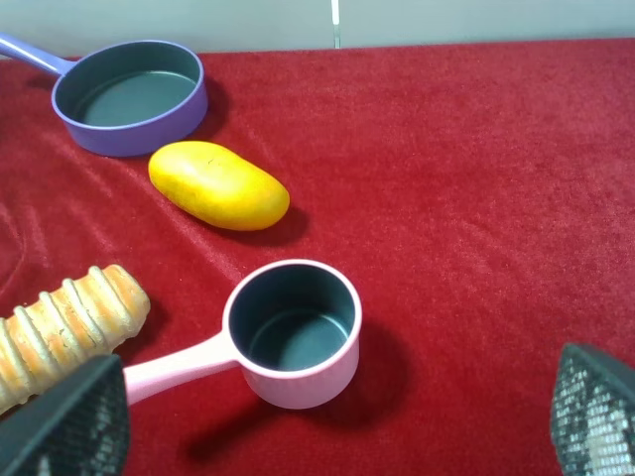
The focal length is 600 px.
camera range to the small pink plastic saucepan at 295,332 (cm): 43.1
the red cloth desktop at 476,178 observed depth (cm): 52.3
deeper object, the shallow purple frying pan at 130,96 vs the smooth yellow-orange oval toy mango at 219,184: shallow purple frying pan
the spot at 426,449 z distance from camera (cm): 37.6
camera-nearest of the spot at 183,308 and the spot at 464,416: spot at 464,416
